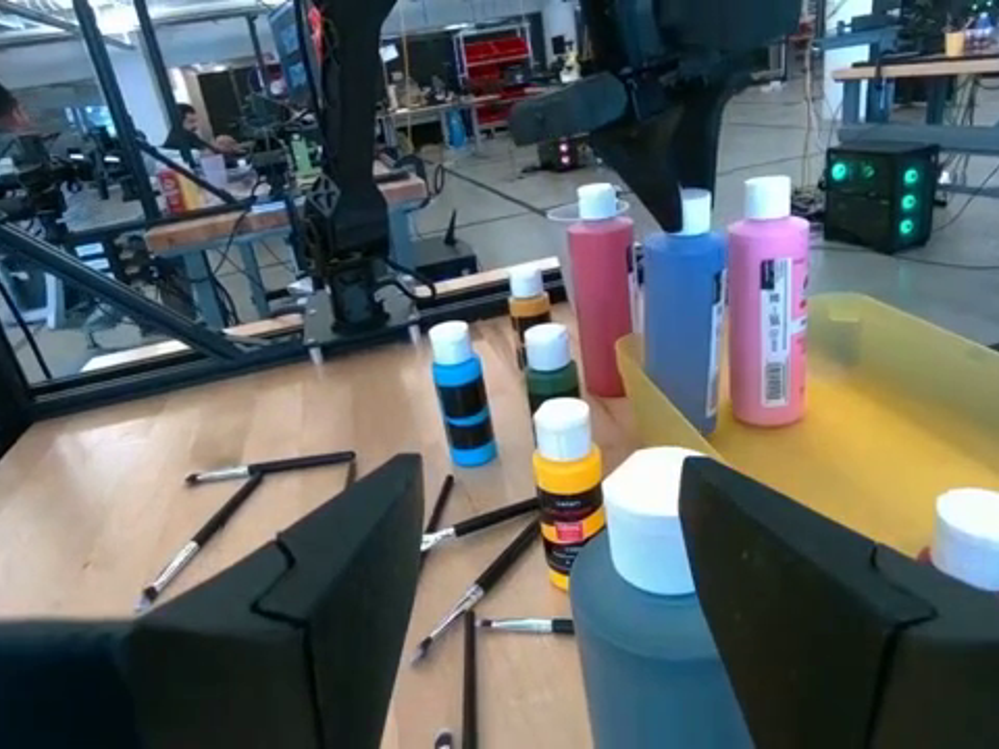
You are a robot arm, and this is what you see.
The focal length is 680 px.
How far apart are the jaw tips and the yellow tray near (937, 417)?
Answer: 41.7 cm
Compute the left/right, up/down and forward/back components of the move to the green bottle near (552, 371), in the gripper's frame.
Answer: right: 2.4 cm, down: 9.3 cm and forward: 29.8 cm
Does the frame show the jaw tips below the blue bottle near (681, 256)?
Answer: yes
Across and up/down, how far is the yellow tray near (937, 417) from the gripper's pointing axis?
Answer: right: 26.9 cm and down: 12.3 cm
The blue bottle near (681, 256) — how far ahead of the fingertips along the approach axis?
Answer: 30.8 cm
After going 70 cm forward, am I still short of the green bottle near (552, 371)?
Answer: no
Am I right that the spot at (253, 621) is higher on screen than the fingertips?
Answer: no
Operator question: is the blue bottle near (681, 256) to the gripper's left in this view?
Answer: no
